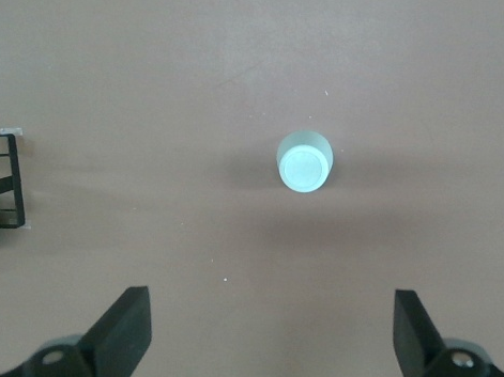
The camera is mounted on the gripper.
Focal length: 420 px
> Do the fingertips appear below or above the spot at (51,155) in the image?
Below
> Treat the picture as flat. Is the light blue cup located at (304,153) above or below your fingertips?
Above
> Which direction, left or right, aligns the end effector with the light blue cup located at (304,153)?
Right
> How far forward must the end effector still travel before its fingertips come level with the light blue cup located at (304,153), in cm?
31.3 cm
